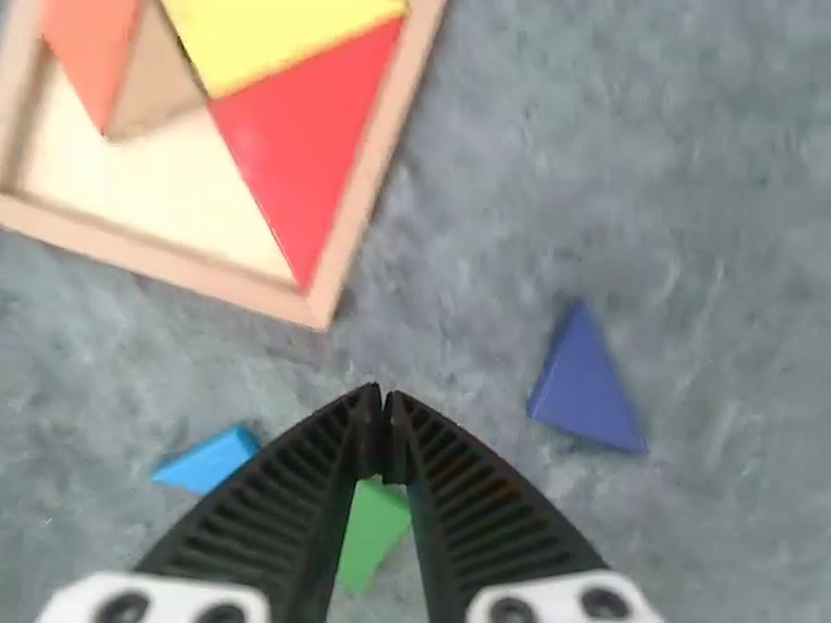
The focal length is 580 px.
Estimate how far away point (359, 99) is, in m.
0.187
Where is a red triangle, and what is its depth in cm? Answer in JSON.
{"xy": [292, 126], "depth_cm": 18.7}
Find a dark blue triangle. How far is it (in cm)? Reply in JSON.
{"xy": [578, 396], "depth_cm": 21.1}
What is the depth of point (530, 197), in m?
0.205
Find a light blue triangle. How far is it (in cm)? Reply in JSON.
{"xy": [203, 467], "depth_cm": 20.3}
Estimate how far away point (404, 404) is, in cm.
12.6
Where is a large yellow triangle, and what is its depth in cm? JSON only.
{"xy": [238, 42], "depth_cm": 18.1}
